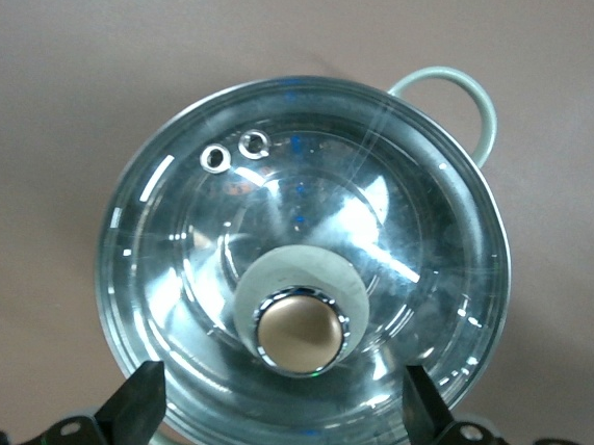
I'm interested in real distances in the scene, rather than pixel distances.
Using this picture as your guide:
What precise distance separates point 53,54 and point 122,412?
1.090 ft

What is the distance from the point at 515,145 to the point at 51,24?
40.1cm

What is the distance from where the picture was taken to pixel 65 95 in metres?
0.346

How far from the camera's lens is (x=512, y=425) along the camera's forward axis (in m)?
0.393

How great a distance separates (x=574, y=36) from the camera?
0.327 meters

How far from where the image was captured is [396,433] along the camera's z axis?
9.03 inches

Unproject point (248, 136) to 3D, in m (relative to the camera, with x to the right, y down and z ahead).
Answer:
(-0.026, -0.046, 0.218)

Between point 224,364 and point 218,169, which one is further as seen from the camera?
point 224,364

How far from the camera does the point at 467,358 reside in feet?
0.789

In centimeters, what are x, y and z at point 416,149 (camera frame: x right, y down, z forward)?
(6.8, -4.1, 22.7)

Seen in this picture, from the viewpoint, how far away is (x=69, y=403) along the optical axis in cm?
39.9

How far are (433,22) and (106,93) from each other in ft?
0.910

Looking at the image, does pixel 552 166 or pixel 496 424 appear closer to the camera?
pixel 552 166

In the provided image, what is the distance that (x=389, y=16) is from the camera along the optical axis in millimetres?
328

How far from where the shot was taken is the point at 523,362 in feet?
1.248

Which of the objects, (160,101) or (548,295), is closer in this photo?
(160,101)

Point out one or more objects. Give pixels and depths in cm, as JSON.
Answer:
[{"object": "knob", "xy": [303, 331], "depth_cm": 17.4}]

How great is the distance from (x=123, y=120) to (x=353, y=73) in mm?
198
